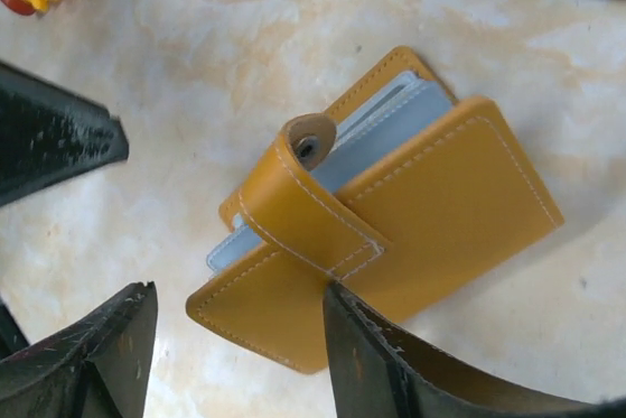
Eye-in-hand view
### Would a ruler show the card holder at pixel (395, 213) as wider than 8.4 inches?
no

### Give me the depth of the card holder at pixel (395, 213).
13.9 centimeters

